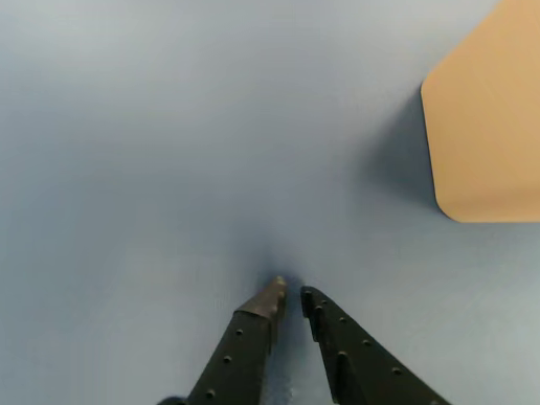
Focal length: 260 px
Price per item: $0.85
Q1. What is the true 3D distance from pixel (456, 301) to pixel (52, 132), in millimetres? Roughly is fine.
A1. 222

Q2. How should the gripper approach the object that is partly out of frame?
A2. Move towards the upper right until the whole object is in view, then look for a safe edge to grip before closing the fingers.

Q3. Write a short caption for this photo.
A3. Gripper fingers near an orange-tan object on grey

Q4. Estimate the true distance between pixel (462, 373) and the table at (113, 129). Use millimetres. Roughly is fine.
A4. 213

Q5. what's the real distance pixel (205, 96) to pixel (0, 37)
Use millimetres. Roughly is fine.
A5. 118

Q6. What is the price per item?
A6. The price per item is $0.85.

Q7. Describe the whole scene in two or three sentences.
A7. Two dark gripper fingers with small holes reach in from the bottom edge over a smooth grey-blue surface. A plain orange-tan object with rounded corners is partly in view at the upper right, with a shadow beside it. The rest of the surface looks empty.

